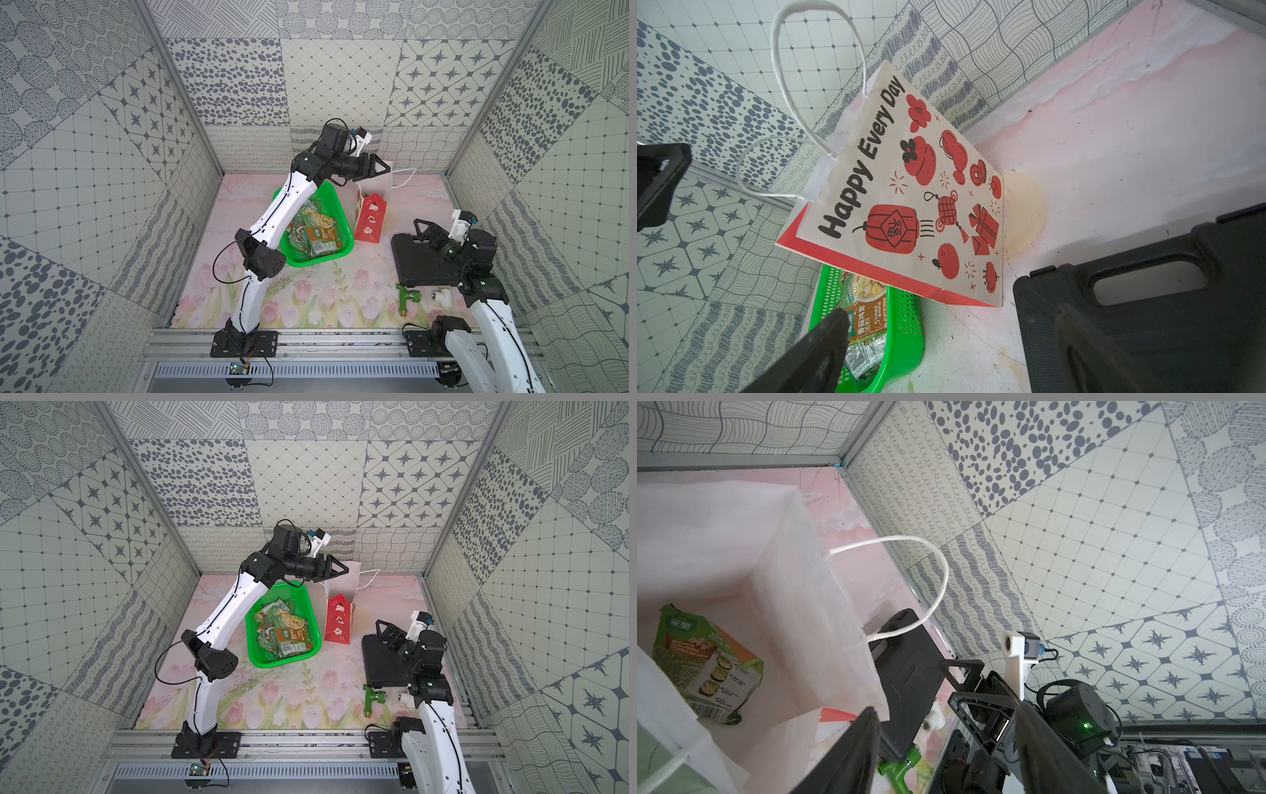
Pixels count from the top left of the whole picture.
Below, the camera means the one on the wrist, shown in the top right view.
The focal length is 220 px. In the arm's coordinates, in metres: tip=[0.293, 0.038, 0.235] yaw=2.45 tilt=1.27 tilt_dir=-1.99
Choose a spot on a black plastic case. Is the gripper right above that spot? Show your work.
Black plastic case: pixel (1148, 306)
Where the gripper would land: (1091, 362)
Gap right in the image ≈ 0.066 m
Gap up in the image ≈ 0.025 m
Image right, in the arm's axes = (cos(yaw), sin(yaw)) = (cos(2.45), sin(2.45)) = (-0.770, 0.638)
Image up, in the arm's axes = (-sin(yaw), cos(yaw)) = (-0.638, -0.770)
Move = gap right × image right + gap up × image up = 0.066 × (-0.770, 0.638) + 0.025 × (-0.638, -0.770) = (-0.067, 0.023) m
Target = tip + move = (0.293, 0.038) + (-0.067, 0.023) = (0.226, 0.061) m
Distance to move = √((-0.067)² + 0.023²) = 0.071 m
Lined up (within 0.02 m)? 0.071 ≥ 0.02, so no
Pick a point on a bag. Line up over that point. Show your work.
Bag: pixel (908, 190)
Where the gripper would land: (1091, 362)
Gap right in the image ≈ -0.078 m
Gap up in the image ≈ 0.126 m
Image right, in the arm's axes = (cos(yaw), sin(yaw)) = (cos(2.45), sin(2.45)) = (-0.770, 0.638)
Image up, in the arm's axes = (-sin(yaw), cos(yaw)) = (-0.638, -0.770)
Move = gap right × image right + gap up × image up = -0.078 × (-0.770, 0.638) + 0.126 × (-0.638, -0.770) = (-0.020, -0.147) m
Target = tip + move = (0.293, 0.038) + (-0.020, -0.147) = (0.273, -0.109) m
Distance to move = √((-0.020)² + (-0.147)²) = 0.148 m
Lined up already (within 0.02 m)? 0.148 ≥ 0.02, so no
